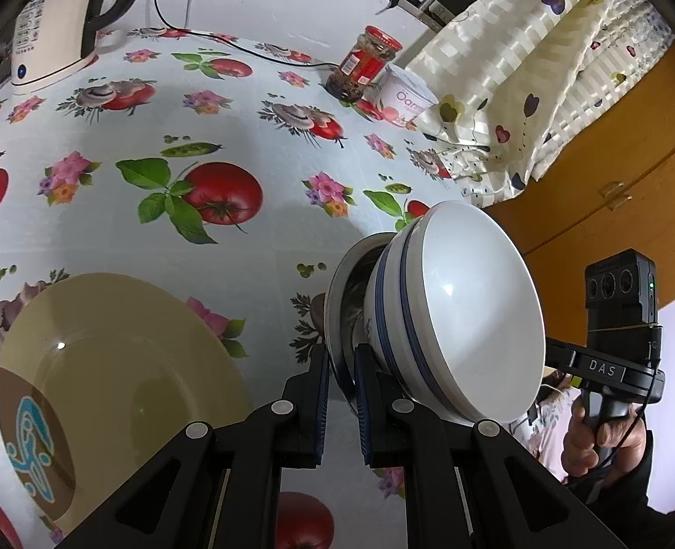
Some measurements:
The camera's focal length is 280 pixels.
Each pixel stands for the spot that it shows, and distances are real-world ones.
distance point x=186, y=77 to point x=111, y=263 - 0.262m
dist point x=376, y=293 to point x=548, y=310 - 1.023m
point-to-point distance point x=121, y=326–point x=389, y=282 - 0.131m
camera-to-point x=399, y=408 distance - 0.076m
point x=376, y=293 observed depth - 0.113m
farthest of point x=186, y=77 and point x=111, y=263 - Point x=186, y=77
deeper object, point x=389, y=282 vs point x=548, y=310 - Point x=548, y=310
